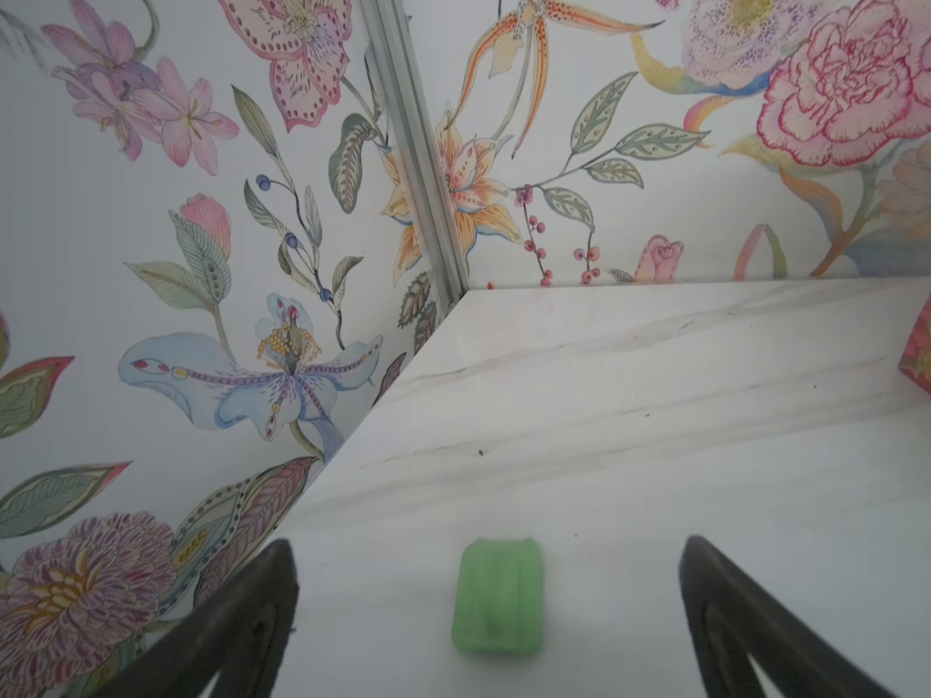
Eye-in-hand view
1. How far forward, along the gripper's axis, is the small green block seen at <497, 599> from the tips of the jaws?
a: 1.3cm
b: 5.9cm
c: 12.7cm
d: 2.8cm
b
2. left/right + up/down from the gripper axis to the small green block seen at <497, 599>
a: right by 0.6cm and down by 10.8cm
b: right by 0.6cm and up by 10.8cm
a
